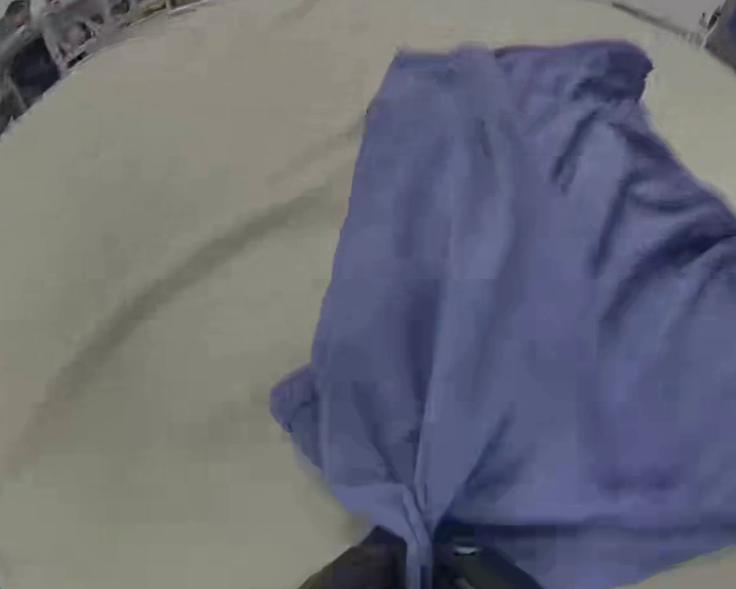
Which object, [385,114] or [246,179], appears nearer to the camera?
[246,179]

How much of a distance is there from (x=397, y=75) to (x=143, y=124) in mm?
234

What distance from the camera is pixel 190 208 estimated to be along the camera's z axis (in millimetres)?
206

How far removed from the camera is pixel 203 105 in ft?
0.929

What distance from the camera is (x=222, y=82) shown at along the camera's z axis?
31.1cm

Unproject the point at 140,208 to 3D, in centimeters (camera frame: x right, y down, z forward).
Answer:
(-15.0, -6.2, 21.2)

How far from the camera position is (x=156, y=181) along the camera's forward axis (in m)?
0.225

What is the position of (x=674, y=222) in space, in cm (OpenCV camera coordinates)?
(21.2, -6.3, 19.6)

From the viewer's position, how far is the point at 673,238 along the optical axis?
193 millimetres

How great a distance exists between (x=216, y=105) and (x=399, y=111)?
0.512 feet

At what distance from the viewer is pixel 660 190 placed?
0.214 m

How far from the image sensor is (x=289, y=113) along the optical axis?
254 mm

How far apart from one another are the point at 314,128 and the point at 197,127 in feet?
0.338

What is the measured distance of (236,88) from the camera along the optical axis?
0.295 meters

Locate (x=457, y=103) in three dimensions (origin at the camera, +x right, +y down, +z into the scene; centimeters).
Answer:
(6.6, -15.6, 26.5)

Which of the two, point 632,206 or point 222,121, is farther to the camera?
point 222,121

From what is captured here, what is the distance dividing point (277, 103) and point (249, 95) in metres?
0.040

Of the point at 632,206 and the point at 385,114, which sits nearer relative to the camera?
the point at 632,206

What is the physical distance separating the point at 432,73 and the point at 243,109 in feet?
0.539

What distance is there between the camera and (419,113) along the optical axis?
26.2 cm

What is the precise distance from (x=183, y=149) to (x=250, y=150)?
6.1 cm
